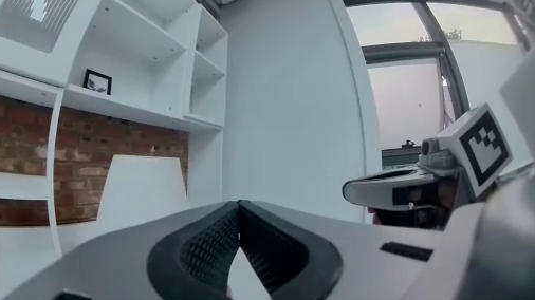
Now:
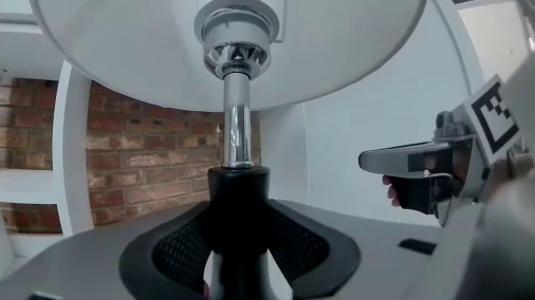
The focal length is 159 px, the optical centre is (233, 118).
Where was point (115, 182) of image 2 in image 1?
[68, 187]
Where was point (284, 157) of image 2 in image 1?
[205, 176]
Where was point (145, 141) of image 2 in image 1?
[93, 155]
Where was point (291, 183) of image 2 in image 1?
[208, 198]
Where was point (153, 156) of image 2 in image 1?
[99, 168]
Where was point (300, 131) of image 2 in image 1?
[217, 157]
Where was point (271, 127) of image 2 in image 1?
[197, 150]
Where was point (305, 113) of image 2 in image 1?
[222, 143]
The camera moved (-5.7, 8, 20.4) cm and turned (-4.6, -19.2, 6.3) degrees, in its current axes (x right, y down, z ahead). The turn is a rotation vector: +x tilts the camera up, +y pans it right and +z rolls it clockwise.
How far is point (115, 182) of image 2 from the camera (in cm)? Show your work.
Same point in image 1: (68, 187)
Lens distortion: too large to triangulate
Depth by eye ≈ 41.2 cm
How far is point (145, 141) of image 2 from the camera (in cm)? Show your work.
Same point in image 1: (93, 155)
Lens distortion: too large to triangulate
Depth by eye ≈ 49.3 cm
